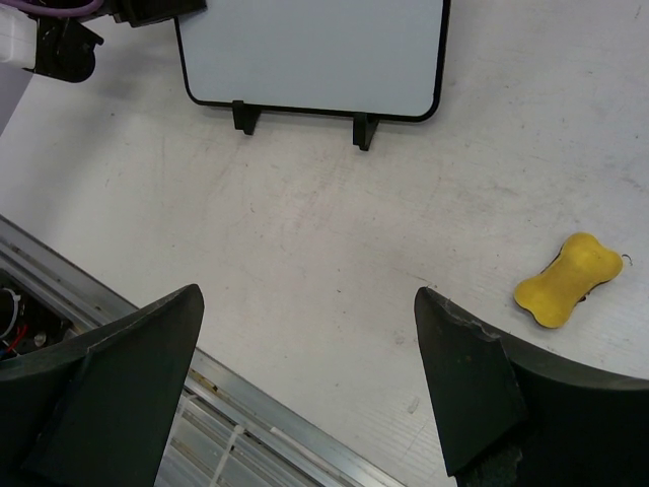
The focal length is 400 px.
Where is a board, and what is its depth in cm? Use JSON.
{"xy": [315, 46], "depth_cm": 37.3}
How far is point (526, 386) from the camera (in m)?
0.068
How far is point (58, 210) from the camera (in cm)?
56.6
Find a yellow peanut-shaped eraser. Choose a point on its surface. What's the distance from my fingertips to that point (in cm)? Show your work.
Where the fingertips would meet: pixel (308, 293), depth ~ 14.9 cm
Yellow peanut-shaped eraser: pixel (568, 281), depth ~ 28.6 cm
Ahead = object depth - fingertip depth = 28.6 - 14.9 = 13.7 cm
Right of the fingertips ~ 18.3 cm
Down from the fingertips ~ 0.7 cm
Straight-line distance = sqrt(ahead**2 + right**2 + down**2) = sqrt(13.7**2 + 18.3**2 + 0.7**2) = 22.9 cm
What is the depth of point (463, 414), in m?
0.097
